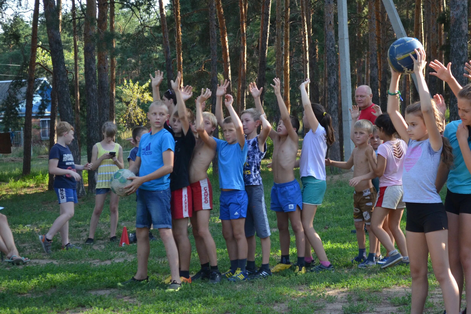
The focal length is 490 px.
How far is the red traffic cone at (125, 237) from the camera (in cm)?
833.6
